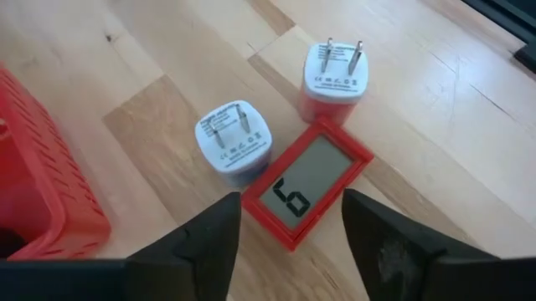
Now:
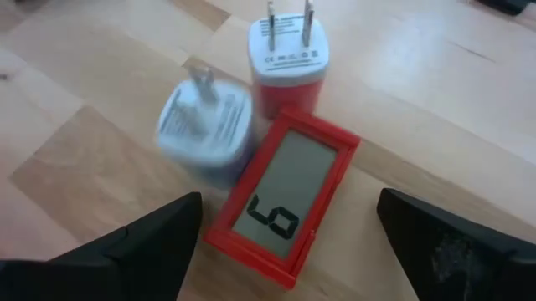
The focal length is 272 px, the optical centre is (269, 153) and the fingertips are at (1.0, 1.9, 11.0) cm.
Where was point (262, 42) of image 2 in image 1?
[317, 63]
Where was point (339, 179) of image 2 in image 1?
[348, 183]
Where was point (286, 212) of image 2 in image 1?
[301, 197]
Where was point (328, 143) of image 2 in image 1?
[348, 153]
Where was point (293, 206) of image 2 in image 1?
[308, 194]
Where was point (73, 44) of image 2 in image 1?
[164, 22]
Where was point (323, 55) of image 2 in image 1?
[361, 85]
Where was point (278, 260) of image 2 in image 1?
[287, 229]
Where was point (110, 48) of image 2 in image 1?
[192, 31]
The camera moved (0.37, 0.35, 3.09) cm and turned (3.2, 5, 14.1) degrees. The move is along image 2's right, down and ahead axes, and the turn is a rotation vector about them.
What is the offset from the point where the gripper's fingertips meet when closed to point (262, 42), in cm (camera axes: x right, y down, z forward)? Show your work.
Same point in image 1: (317, 63)
Lens distortion: small
Corrected for the turn = (317, 63) rotated by (-3.2, -5, -14.1) degrees = (272, 74)
Parallax in y = 74 − 42 = 32 px
Pixels from centre = 74 − 153 = -79 px
Depth = (focal length × move down − pixels from centre × move ahead) / parallax = (272 × 0.35 − (-79) × 3.09) / 32 = (95.2 − (-244.11)) / 32 = 339.31 / 32 = 10.6 cm
Right of the camera = (x − centre x) × depth / focal length = (262 − 269) × 10.6 / 272 = -0.3 cm
Down from the camera = (y − centre y) × depth / focal length = (42 − 153) × 10.6 / 272 = -4.3 cm
Offset = (right, down, depth) − fingertips = (-0.3, -4.3, 10.6) − (1.0, 1.9, 11.0) = (-1.3, -6.2, -0.4) cm
Between the fingers? no
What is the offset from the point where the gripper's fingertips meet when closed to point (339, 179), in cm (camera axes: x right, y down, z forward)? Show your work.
Same point in image 1: (348, 183)
Lens distortion: small
Corrected for the turn = (348, 183) rotated by (-3.2, -5, -14.1) degrees = (330, 180)
Parallax in x = 330 − 339 = -9 px, too small to triangulate
Depth ≈ 10.3 cm
Right of the camera = (x − centre x) × depth / focal length = (339 − 269) × 10.3 / 272 = 2.7 cm
Down from the camera = (y − centre y) × depth / focal length = (179 − 153) × 10.3 / 272 = 1.0 cm
Offset = (right, down, depth) − fingertips = (2.7, 1.0, 10.3) − (1.0, 1.9, 11.0) = (1.7, -0.9, -0.7) cm
Between the fingers? maybe
